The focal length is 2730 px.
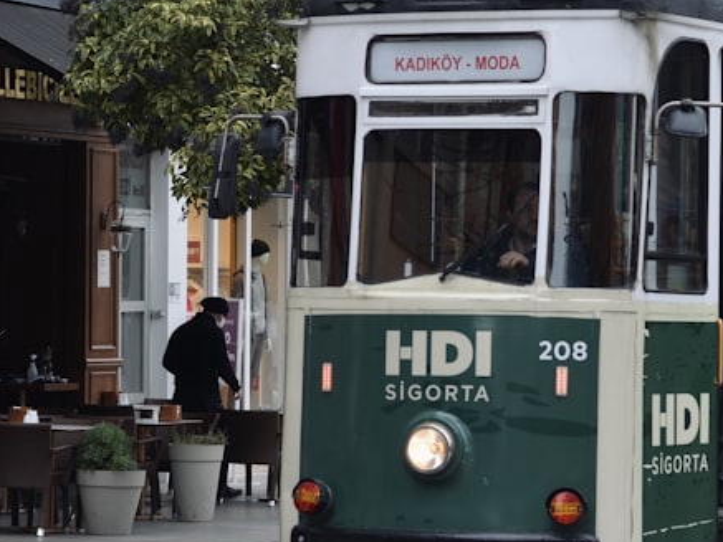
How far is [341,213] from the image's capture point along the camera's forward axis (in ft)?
39.3

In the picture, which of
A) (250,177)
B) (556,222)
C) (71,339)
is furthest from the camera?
(71,339)

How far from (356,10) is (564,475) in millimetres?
2296

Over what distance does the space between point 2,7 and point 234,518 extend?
4561 millimetres

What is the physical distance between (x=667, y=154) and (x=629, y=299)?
0.71 metres

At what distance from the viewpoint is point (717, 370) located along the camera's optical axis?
40.2 feet

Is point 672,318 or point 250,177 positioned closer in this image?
point 672,318

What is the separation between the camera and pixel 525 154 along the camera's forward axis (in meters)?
11.6

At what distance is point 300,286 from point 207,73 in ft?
22.3

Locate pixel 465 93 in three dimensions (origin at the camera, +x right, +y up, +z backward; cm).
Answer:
(45, 77, -1173)

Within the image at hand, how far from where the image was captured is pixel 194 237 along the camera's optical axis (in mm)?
28629

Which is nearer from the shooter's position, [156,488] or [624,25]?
[624,25]

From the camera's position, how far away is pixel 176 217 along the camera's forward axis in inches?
1089

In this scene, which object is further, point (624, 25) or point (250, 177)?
point (250, 177)

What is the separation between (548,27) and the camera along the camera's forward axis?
1166 cm

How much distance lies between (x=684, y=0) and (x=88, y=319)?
48.3 ft

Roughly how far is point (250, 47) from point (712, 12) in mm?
6967

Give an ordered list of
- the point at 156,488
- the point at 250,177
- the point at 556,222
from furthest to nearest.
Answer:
1. the point at 156,488
2. the point at 250,177
3. the point at 556,222

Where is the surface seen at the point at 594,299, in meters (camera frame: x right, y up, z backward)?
(0.98, -0.12, -11.50)

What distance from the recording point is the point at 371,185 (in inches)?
468

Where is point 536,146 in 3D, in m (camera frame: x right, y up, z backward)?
(0.75, 0.53, -11.58)

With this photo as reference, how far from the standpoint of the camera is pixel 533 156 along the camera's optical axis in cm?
1159

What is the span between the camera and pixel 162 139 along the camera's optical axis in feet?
63.2
